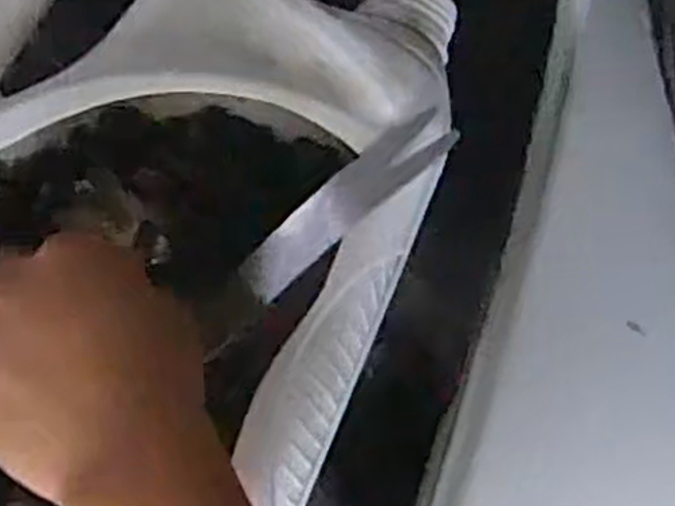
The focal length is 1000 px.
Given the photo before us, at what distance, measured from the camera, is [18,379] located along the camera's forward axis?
345 mm

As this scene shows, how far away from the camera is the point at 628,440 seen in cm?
49.7

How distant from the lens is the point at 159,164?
472mm

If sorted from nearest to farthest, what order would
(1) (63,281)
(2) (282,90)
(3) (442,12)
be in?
(1) (63,281), (2) (282,90), (3) (442,12)

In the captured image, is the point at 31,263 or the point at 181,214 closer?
the point at 31,263

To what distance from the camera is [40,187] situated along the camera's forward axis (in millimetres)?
454

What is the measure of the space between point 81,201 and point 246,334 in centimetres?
13.0

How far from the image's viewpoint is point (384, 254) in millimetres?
394

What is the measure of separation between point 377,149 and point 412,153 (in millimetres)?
14

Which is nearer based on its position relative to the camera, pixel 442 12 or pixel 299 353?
pixel 299 353

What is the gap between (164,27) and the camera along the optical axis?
415 millimetres

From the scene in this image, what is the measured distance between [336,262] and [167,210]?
0.117 metres

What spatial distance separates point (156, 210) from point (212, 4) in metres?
0.103

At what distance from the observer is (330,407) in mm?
394

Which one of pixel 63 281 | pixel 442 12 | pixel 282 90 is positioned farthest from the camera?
pixel 442 12

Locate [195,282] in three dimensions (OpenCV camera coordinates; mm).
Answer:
(-64, 13, 458)

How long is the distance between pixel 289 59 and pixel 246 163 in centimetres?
8.6

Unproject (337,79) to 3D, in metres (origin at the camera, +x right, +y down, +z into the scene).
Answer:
(0.000, -0.069, 0.399)

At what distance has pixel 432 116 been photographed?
15.05 inches

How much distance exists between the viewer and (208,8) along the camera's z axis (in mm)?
417

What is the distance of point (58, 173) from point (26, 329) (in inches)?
5.02

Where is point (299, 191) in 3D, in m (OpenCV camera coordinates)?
(-0.018, -0.030, 0.479)

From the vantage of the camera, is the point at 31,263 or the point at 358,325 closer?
the point at 31,263
